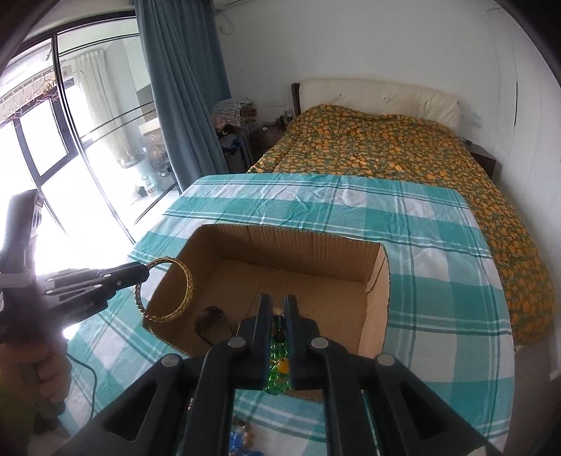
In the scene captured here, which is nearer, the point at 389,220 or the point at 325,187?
the point at 389,220

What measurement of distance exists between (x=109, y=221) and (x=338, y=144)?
2.717 meters

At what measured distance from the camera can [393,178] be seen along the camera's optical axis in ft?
3.494

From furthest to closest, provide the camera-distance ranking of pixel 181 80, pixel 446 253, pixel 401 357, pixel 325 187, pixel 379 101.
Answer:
pixel 379 101
pixel 181 80
pixel 325 187
pixel 446 253
pixel 401 357

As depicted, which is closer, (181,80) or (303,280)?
(303,280)

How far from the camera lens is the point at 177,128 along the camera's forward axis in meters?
1.440

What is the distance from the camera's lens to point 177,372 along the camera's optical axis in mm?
61

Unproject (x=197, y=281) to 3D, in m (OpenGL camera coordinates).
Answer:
(-0.138, -0.067, -0.354)

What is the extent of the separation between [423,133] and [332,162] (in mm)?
1015

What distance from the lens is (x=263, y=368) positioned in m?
0.070

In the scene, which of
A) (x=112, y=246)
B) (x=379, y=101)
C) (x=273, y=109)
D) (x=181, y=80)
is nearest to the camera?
(x=181, y=80)

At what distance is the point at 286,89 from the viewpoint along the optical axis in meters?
1.906

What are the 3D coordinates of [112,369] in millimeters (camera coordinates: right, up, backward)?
(-303, -234, -256)

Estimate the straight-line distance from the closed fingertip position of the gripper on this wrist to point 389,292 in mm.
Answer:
143

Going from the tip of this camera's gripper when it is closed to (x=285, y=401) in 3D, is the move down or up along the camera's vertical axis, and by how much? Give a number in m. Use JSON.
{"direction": "down", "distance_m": 0.163}

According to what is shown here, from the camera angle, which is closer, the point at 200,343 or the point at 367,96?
the point at 200,343

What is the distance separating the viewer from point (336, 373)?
2.43 inches

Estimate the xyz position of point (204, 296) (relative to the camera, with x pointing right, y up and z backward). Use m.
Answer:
(-0.125, -0.093, -0.353)

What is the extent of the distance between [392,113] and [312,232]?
2.016 metres

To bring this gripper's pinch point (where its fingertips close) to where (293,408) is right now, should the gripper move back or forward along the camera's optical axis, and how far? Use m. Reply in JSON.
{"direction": "forward", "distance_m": 0.080}

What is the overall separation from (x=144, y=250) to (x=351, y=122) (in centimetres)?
183.0

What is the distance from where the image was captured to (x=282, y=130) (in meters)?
2.142

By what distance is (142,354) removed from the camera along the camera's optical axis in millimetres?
283

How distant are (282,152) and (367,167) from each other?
650mm

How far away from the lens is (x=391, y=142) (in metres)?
1.430

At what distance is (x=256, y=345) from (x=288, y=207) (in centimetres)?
44.1

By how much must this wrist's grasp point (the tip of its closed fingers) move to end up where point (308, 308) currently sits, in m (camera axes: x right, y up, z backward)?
(0.046, -0.061, -0.182)
